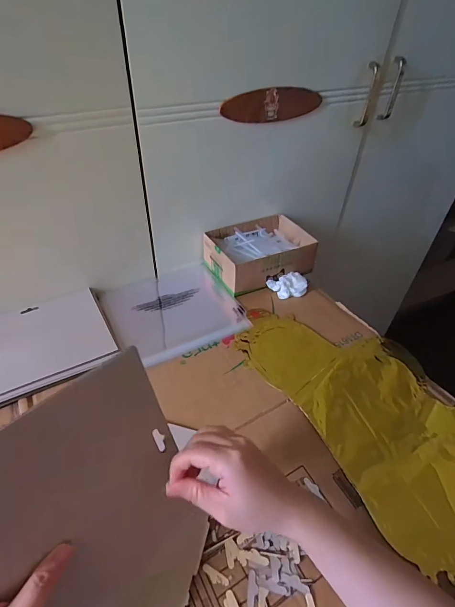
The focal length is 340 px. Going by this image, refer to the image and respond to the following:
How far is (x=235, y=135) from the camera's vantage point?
675 millimetres

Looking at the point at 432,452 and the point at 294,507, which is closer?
the point at 294,507

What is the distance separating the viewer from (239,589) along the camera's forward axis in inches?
12.65

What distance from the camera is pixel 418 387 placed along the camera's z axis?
1.611 feet

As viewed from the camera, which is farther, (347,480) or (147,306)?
(147,306)

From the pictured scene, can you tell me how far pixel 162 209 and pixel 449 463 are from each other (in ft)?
2.092

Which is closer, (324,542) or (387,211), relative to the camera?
(324,542)

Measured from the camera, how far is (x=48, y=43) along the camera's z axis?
59.4 cm

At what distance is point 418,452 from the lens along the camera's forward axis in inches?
16.57

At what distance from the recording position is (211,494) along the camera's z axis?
0.930 feet

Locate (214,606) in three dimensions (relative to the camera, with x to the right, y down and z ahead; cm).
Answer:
(-1.1, 27.5, 31.2)

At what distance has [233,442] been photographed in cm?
29.7

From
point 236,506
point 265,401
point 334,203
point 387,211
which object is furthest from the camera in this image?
point 387,211

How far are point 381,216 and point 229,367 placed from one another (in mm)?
1062

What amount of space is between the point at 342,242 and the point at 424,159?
1.312 feet

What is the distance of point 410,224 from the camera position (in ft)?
4.069

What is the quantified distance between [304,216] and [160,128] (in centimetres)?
36.9

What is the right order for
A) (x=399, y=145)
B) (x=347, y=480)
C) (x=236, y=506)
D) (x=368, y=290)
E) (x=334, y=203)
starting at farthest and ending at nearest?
(x=368, y=290) > (x=399, y=145) > (x=334, y=203) > (x=347, y=480) > (x=236, y=506)

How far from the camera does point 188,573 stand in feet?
1.054

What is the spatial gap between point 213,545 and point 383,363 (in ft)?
1.073

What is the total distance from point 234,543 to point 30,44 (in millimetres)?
800

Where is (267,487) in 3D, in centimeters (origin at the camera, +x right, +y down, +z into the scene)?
(3.3, 15.3, 28.6)

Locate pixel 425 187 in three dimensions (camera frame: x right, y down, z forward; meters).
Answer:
(0.660, -0.387, 1.146)
